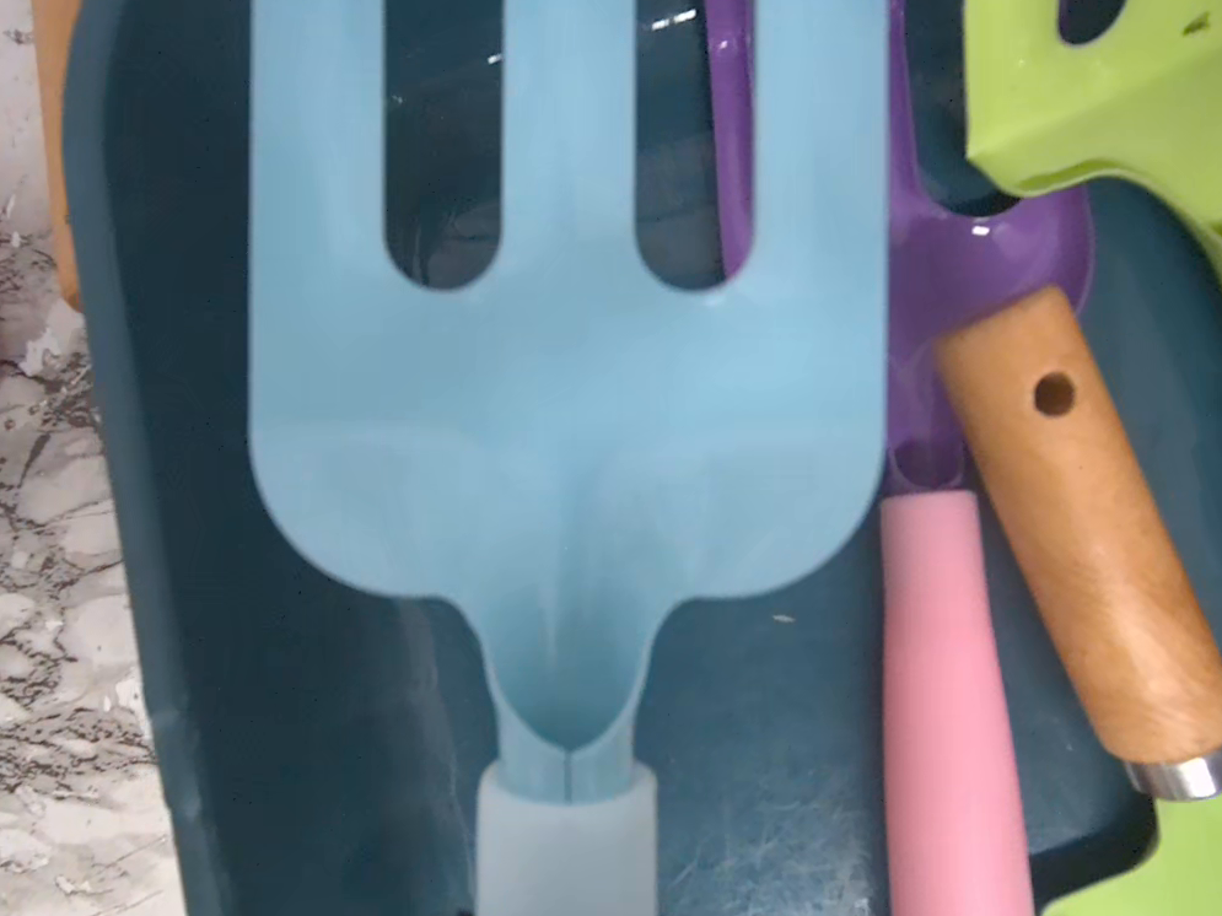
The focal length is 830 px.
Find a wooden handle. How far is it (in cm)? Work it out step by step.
Position in the image: (1017, 365)
Edges: (993, 315), (1184, 761)
Apparent span = sqrt((1184 - 993)^2 + (761 - 315)^2) = 485 px
Actual span: about 8.2 cm
Depth = focal length * actual span / apparent span = 830 * 8.2 / 485 = 14.0 cm
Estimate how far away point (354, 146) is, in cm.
9.3
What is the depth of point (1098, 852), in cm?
17.0
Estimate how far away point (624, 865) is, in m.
0.079
